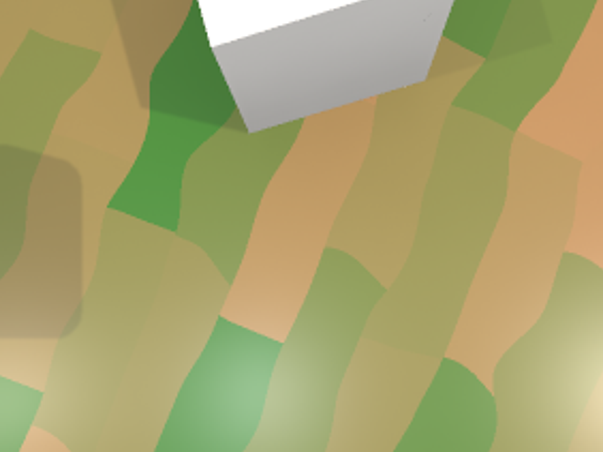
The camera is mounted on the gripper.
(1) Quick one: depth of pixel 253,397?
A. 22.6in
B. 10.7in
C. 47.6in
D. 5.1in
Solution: D
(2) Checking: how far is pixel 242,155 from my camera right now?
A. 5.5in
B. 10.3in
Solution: A
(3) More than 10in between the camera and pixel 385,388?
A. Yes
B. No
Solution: B
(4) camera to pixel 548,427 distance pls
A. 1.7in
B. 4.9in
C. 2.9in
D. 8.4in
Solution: B
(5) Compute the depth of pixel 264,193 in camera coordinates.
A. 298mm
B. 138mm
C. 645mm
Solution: B
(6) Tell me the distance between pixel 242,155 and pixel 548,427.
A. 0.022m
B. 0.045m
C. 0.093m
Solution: C
